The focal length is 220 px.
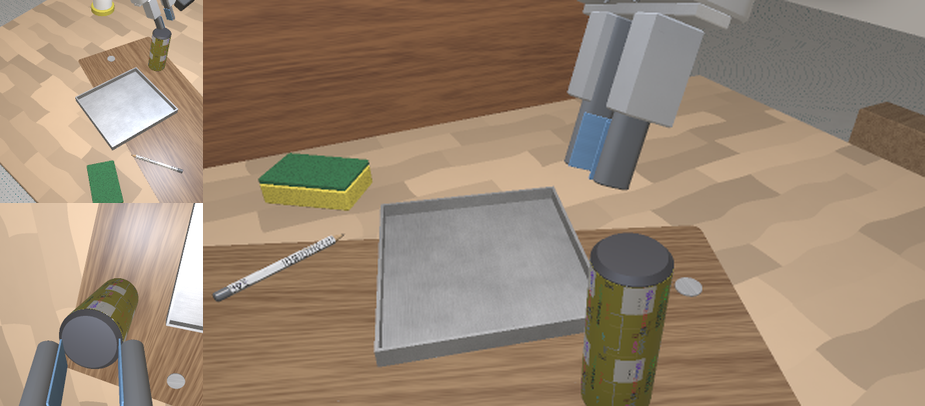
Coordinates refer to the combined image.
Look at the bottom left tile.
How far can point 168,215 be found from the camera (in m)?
0.255

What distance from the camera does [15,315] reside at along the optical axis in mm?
349

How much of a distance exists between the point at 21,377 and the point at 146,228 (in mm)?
311

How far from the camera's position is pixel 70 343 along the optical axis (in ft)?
0.588

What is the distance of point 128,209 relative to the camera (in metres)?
0.264

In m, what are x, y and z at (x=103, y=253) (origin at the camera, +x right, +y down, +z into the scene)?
(0.003, -0.065, 0.287)

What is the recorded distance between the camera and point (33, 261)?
315mm

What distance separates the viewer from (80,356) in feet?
0.593

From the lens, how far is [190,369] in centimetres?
30.4

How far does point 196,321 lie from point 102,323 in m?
0.165

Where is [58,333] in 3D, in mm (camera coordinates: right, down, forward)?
(-65, 44, 341)

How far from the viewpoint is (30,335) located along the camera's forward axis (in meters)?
0.354

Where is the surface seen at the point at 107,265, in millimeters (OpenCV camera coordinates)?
(8, -50, 290)

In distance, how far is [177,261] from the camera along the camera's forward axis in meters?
0.266
